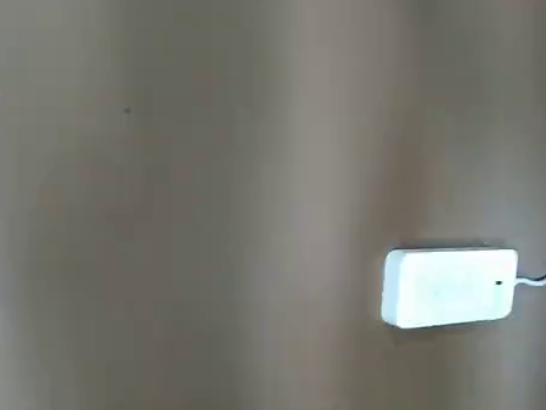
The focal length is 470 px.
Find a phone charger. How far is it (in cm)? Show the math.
Location: (434, 286)
Opposite edges: (448, 250), (450, 324)
Apparent size = √((450 - 448)² + (324 - 250)²) = 74 px
Real size ≈ 8.7 cm
Depth = focal length × real size / apparent size = 470 × 8.7 / 74 = 55.3 cm
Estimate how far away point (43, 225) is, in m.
0.394
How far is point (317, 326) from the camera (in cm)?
51.4
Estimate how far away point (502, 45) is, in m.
0.553
